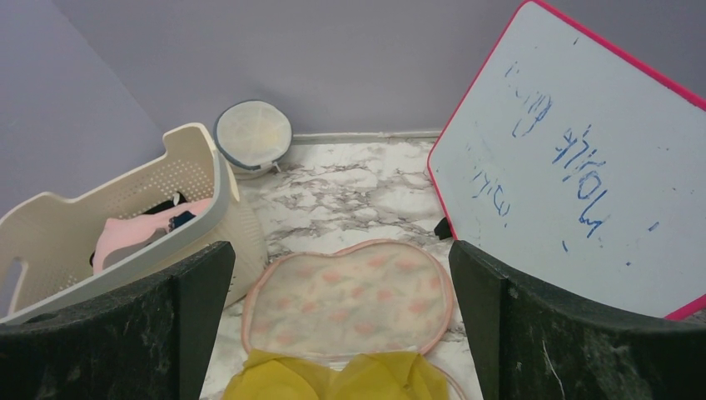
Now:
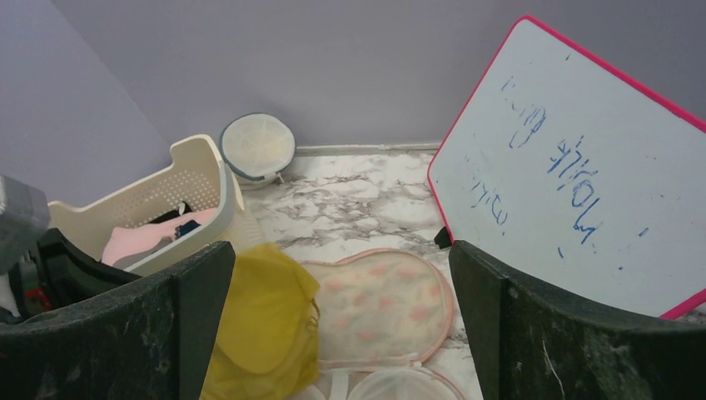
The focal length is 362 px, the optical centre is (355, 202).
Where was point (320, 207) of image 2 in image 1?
[317, 196]
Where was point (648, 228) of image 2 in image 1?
[659, 223]
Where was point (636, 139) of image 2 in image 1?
[648, 129]
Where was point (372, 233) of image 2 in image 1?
[371, 224]
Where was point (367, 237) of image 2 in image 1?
[365, 228]
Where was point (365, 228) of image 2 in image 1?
[364, 219]
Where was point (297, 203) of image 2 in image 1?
[294, 193]
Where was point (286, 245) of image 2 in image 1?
[283, 236]
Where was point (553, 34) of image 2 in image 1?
[560, 17]
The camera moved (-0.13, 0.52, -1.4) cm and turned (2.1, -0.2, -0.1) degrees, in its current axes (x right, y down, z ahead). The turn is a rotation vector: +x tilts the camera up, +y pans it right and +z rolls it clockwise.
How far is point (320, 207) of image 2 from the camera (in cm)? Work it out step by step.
In image 1: (317, 196)
Lens distortion: small
Without the rotation = (317, 196) rotated by (-2.1, 0.2, 0.1) degrees = (318, 209)
Shift in x = 318 - 320 = -2 px, too small to triangulate
Depth by eye ≈ 71.8 cm
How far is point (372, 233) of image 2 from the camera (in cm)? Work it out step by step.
In image 1: (371, 224)
Lens distortion: small
Without the rotation = (371, 224) rotated by (-2.1, 0.2, 0.1) degrees = (372, 237)
Shift in y = 237 - 233 = 4 px, too small to triangulate
Depth by eye ≈ 63.6 cm
